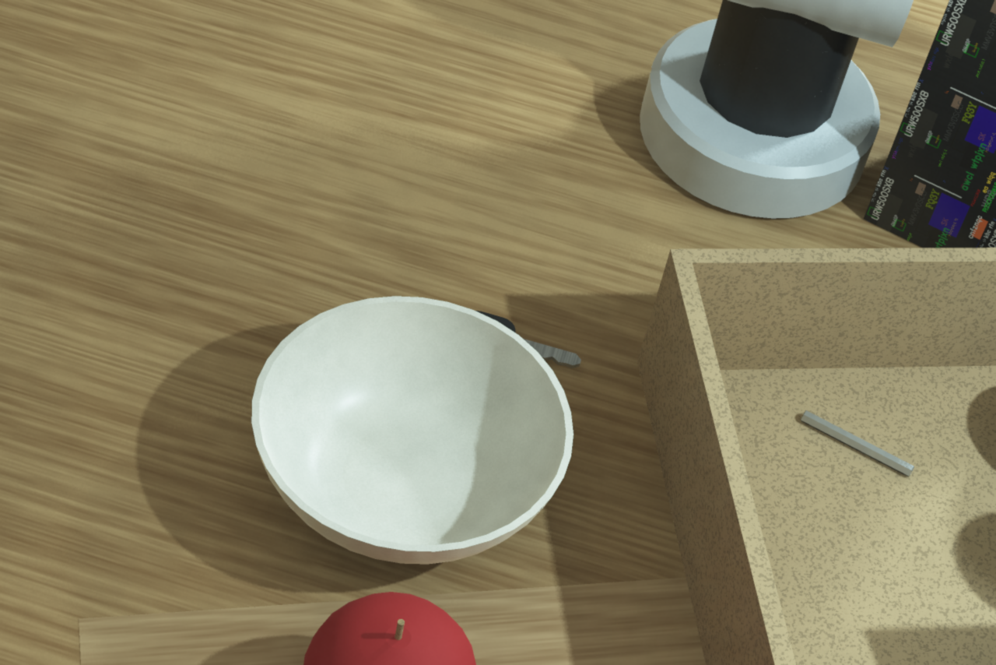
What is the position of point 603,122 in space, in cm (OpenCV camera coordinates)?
(5.3, -10.5, 103.0)

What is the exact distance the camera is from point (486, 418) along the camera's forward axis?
882 millimetres

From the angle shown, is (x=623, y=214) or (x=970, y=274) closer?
(x=970, y=274)

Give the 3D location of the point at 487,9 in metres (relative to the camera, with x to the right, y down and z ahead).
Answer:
(-0.005, -0.168, 1.074)

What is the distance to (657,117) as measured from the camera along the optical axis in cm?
99.8

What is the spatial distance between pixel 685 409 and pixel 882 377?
131 millimetres

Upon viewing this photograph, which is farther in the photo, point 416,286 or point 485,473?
point 416,286

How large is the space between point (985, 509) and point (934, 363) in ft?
0.265

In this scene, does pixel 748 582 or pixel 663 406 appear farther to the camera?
pixel 663 406

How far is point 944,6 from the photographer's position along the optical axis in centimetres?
112.9

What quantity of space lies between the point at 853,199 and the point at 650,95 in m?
0.114

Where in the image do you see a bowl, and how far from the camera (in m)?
(411, 428), 0.882 m

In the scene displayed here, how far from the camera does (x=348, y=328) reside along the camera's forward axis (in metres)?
0.875

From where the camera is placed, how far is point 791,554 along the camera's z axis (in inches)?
34.16

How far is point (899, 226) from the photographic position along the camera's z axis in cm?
100.1

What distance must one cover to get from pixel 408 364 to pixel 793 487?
175 mm

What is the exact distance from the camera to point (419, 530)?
0.848 m

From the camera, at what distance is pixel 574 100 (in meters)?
1.038
